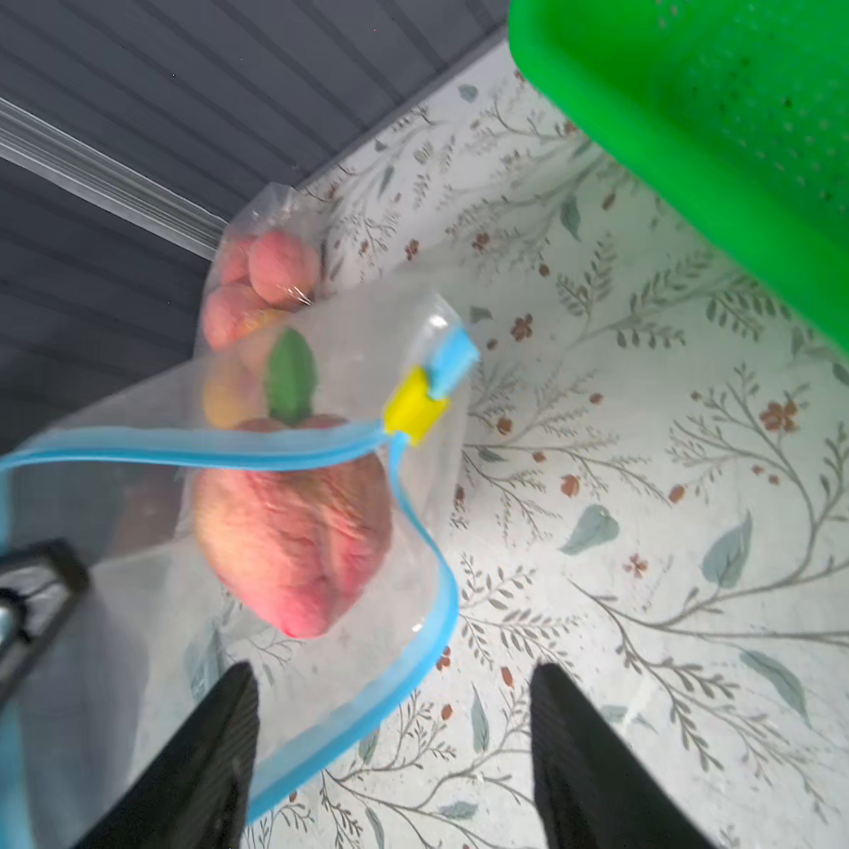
* **the green basket at (842, 185) lateral side:** Right.
* **the green basket at (842, 185) depth value:** 202 mm.
